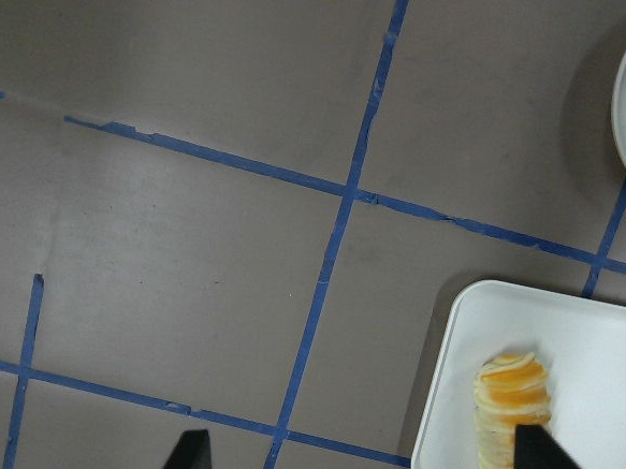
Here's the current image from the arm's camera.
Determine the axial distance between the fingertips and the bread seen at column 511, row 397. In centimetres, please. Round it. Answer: 27
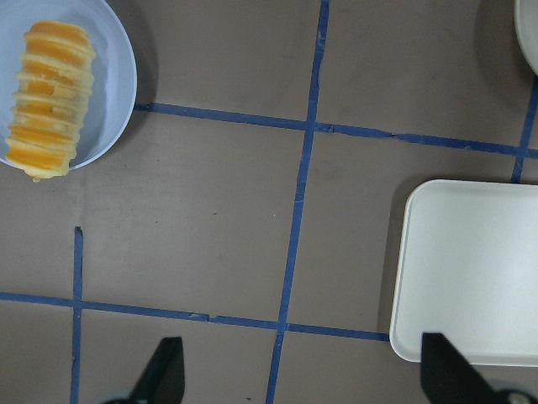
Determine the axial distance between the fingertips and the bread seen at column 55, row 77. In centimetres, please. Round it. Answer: 23
